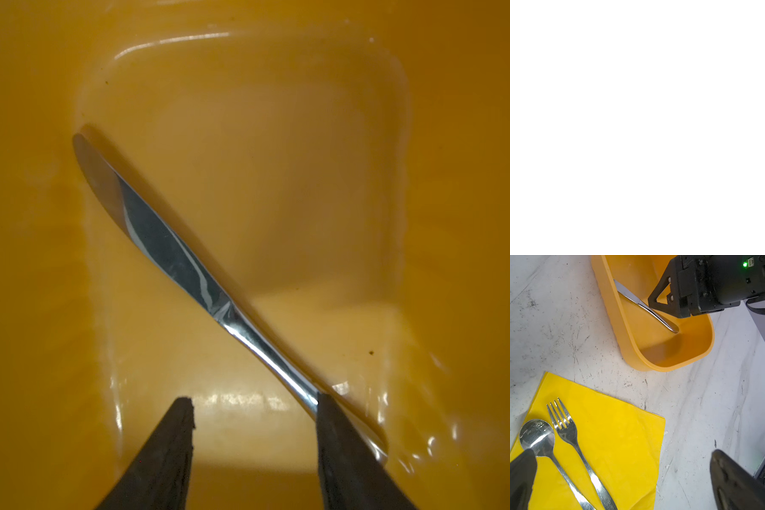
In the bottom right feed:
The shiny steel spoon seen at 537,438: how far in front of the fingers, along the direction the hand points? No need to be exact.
3 in more.
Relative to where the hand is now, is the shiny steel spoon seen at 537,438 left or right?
Left!
